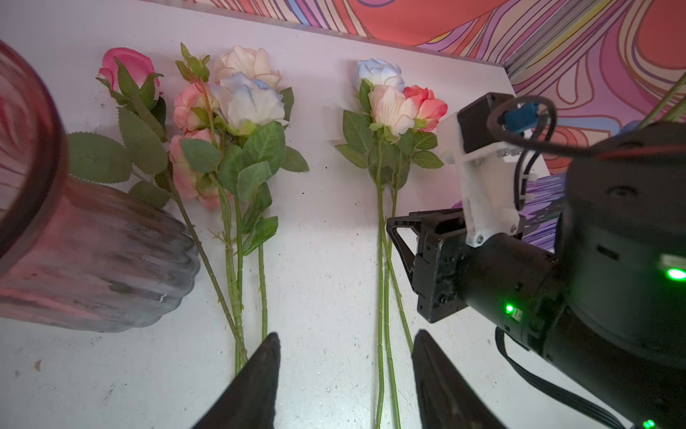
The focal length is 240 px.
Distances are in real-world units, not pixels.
* **pixel x=230, y=343 ↔ pixel x=323, y=107 distance:** 0.321 m
* **range pixel x=276, y=245 to pixel x=110, y=264:** 0.166 m
* **pixel x=110, y=264 depth (from camera):** 0.133 m
* **pixel x=94, y=221 distance from lens:** 0.122 m
* **pixel x=276, y=245 camera distance:** 0.292 m
* **pixel x=448, y=282 z distance from camera:** 0.171 m
* **viewer distance to pixel x=323, y=107:** 0.379 m
